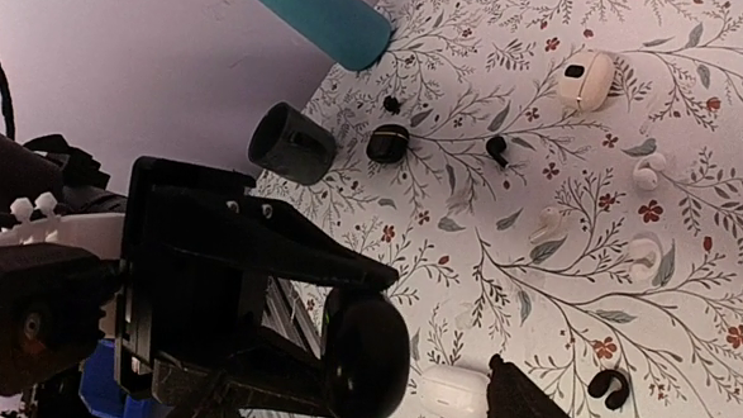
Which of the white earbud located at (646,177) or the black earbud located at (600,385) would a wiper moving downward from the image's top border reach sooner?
the white earbud

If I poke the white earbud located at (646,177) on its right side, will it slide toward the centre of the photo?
yes

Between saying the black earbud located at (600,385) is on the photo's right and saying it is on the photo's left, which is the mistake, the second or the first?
the second

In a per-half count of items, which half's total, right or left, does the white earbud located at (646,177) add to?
right

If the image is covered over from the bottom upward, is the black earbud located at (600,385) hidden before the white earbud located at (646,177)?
yes

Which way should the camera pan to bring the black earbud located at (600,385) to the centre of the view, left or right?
right

